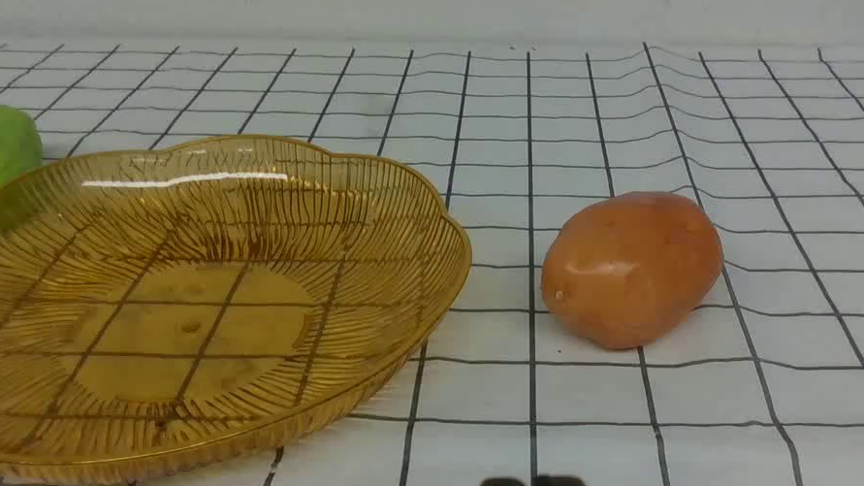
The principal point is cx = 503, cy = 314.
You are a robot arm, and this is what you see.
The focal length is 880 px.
- Give the potato's coordinates in the camera frame, in m, with axes x forward, y right, z down.
= [0.356, 0.052, -0.018]
